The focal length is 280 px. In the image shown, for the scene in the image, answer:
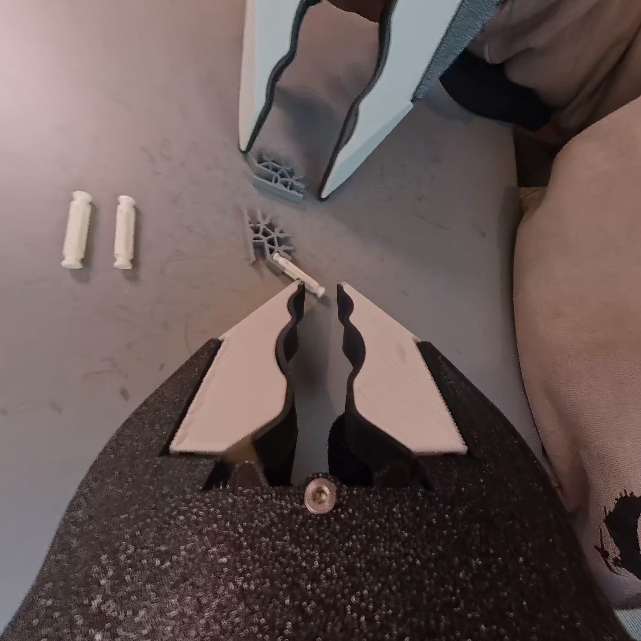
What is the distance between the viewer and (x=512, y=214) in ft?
0.825

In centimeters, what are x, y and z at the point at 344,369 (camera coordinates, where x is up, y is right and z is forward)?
(-2.7, 1.4, 15.8)

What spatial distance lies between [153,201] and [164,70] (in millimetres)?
80

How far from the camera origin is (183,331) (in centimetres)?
13.2

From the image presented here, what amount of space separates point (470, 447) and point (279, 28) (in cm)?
17.4

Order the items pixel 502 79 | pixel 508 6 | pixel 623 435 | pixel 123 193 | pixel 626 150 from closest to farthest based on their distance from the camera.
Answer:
pixel 123 193 < pixel 623 435 < pixel 626 150 < pixel 508 6 < pixel 502 79

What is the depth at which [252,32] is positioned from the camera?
0.123 m

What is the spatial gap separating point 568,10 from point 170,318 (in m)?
0.355

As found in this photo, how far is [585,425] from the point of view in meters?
0.173

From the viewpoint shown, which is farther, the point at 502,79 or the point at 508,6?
the point at 502,79

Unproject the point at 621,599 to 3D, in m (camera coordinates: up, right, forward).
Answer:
(-0.170, 0.184, 0.173)

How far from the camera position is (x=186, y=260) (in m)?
0.138

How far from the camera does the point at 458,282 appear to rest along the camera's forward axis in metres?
0.207

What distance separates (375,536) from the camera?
0.155 ft

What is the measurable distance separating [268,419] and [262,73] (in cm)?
15.3

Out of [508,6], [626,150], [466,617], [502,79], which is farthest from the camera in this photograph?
[502,79]

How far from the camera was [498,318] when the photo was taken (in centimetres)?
21.5

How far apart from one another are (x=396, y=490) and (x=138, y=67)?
0.218 m

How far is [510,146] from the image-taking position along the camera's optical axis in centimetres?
27.3

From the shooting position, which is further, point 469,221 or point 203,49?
point 469,221

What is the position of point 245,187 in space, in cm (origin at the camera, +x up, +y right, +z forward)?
(7.4, -4.2, 15.8)

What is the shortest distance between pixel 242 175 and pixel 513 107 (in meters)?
0.286

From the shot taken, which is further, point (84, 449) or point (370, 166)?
point (370, 166)
